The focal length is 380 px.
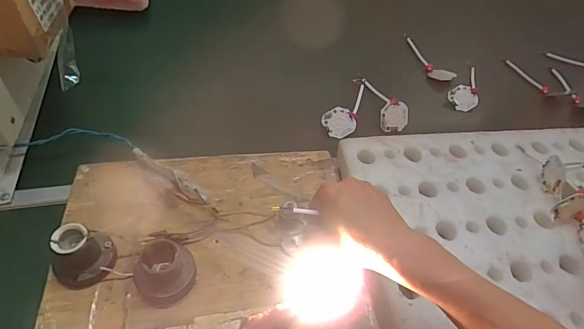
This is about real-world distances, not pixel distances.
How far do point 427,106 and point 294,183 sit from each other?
0.326 metres

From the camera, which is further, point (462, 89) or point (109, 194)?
point (462, 89)

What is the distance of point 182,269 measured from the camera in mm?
404

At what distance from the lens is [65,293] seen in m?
0.392

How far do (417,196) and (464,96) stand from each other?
0.271 m

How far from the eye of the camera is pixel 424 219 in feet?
1.503

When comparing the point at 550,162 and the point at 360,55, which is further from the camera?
the point at 360,55

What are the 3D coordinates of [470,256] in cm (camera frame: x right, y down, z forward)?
(20.7, 10.7, 42.9)

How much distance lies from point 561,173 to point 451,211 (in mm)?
149

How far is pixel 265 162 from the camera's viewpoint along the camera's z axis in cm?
51.4

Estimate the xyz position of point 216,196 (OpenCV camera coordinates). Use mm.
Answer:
(-91, 39, 471)

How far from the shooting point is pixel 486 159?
1.710 feet

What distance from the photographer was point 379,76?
0.704 metres

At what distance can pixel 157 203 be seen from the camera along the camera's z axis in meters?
0.458

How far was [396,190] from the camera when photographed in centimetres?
48.1

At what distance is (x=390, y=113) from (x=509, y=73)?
0.295 meters

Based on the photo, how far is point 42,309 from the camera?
0.384m

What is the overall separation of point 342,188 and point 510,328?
176mm

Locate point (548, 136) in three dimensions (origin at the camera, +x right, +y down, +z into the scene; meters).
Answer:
(0.386, -0.042, 0.550)

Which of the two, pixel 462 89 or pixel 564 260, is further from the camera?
pixel 462 89

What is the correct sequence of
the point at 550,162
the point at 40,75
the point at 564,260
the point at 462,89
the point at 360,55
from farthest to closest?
the point at 360,55
the point at 462,89
the point at 40,75
the point at 550,162
the point at 564,260

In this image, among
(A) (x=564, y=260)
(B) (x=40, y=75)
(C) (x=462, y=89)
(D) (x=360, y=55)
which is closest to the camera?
(A) (x=564, y=260)

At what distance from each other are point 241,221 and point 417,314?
0.219 meters
